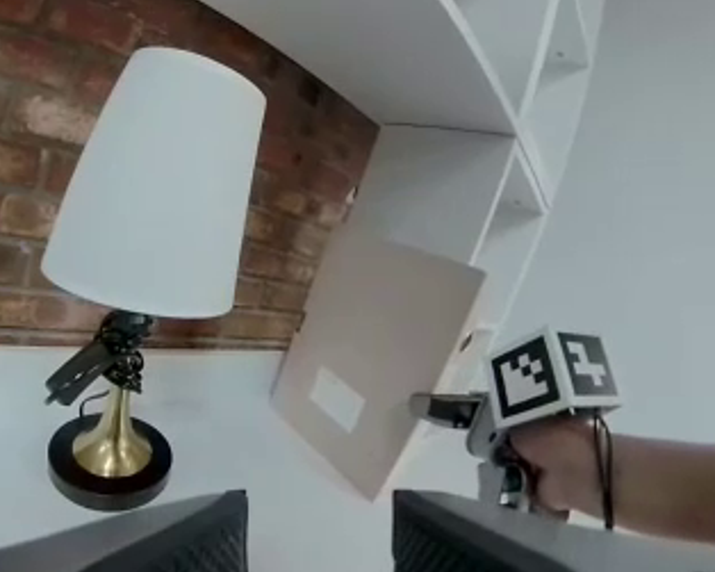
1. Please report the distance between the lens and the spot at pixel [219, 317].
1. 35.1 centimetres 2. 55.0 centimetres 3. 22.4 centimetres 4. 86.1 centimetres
2.
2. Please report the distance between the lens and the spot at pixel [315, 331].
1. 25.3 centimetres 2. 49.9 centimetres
2.
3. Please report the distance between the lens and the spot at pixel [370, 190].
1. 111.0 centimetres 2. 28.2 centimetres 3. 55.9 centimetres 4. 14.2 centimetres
3.
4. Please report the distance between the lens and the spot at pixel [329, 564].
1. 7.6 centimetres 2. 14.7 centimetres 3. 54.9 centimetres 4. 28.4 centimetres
4.
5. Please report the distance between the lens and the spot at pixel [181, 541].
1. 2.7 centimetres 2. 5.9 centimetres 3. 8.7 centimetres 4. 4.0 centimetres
2.
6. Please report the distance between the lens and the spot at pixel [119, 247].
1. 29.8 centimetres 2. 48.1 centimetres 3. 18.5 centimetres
3.
